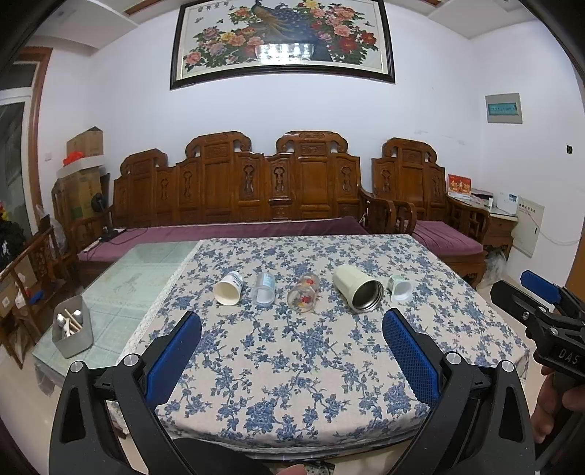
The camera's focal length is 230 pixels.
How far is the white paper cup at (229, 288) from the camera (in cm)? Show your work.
Real size: about 6.7 cm
Edges: (221, 280), (239, 299)
Size in the image = sqrt((239 - 221)^2 + (299 - 280)^2) = 26 px
Depth = focal length * real size / size in the image = 230 * 6.7 / 26 = 59.3 cm
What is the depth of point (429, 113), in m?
1.39
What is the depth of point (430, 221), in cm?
152.5
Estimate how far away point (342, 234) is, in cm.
133.0
